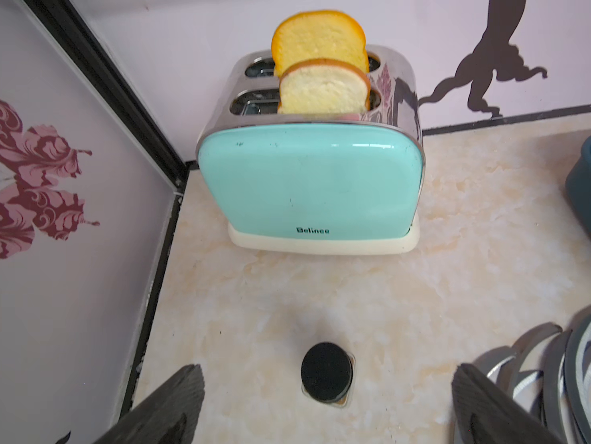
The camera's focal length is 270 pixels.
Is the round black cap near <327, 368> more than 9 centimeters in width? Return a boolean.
False
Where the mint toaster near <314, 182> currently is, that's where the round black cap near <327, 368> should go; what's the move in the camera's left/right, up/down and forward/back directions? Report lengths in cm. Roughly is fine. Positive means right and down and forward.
[-1, -15, 5]
